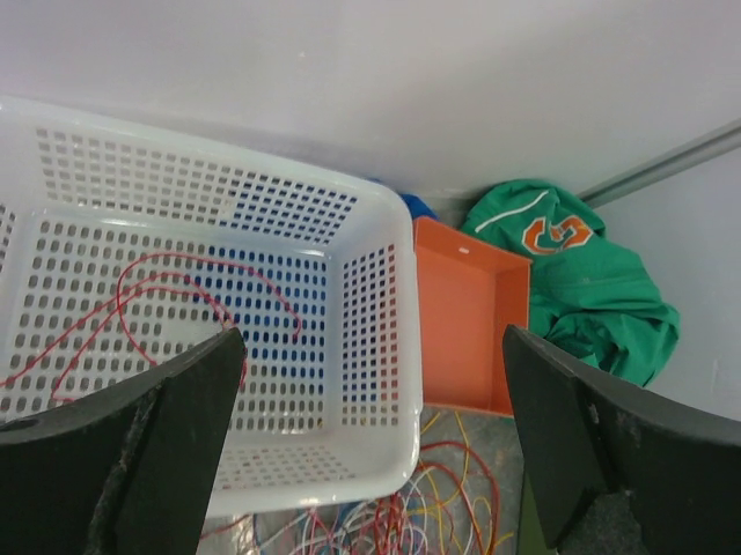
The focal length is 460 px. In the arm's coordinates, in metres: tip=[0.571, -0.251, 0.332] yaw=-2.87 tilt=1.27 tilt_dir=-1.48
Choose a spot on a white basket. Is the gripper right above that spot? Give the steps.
White basket: at (101, 193)
Spot straight below the gripper: (198, 401)
Error right in the picture ~ -0.104 m
Error up in the picture ~ 0.160 m
Picture right, in the arm's axes = (cos(yaw), sin(yaw)) = (cos(-2.87), sin(-2.87)) = (-0.963, -0.268)
Picture up, in the arm's axes = (-sin(yaw), cos(yaw)) = (0.268, -0.963)
Move = error right * picture right + error up * picture up = -0.104 * (-0.963, -0.268) + 0.160 * (0.268, -0.963) = (0.143, -0.126) m
New position = tip + move = (0.571, -0.251) + (0.143, -0.126) = (0.714, -0.377) m
Distance to move = sqrt(0.143**2 + (-0.126)**2) = 0.191 m
Lined up (within 0.02 m)? 0.191 >= 0.02, so no
